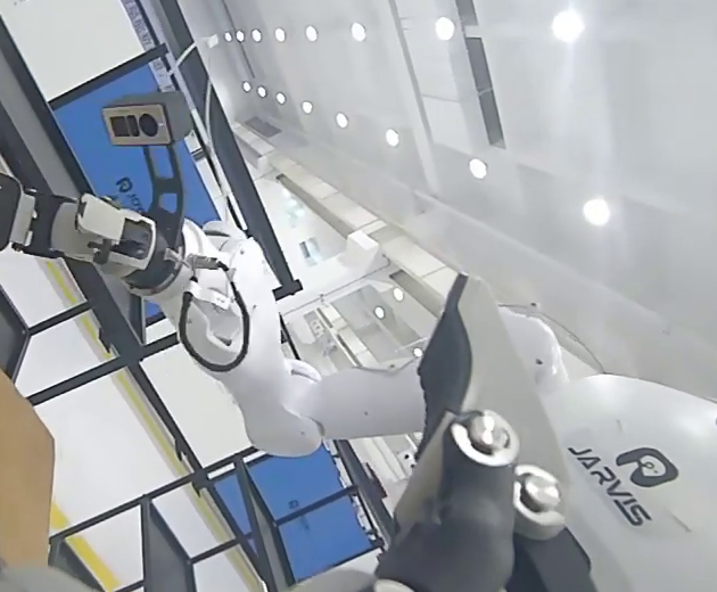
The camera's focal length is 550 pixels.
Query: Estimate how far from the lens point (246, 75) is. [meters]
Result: Approx. 6.307 meters
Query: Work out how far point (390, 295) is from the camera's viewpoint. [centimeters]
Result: Approx. 665.5 centimeters
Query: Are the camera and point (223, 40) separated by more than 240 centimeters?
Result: Yes
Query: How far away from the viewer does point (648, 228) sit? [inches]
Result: Approx. 203.9 inches
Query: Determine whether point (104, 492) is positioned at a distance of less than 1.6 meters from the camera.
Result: No
